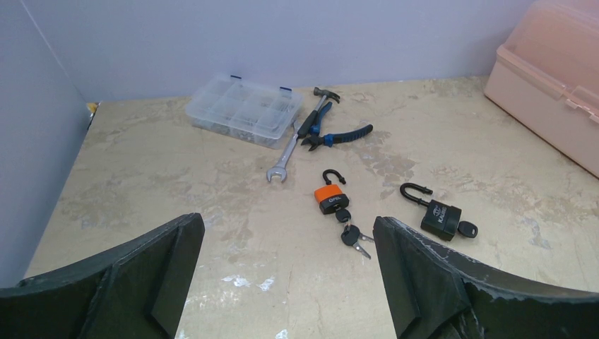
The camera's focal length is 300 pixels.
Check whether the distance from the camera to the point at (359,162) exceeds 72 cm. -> no
